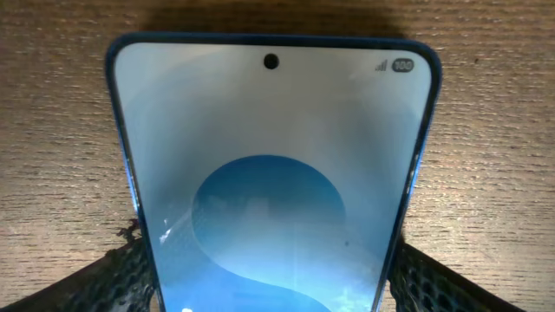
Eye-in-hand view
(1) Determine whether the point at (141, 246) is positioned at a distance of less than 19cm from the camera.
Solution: yes
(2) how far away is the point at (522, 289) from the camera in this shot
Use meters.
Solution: 0.105
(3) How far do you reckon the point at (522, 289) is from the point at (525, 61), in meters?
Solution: 0.086
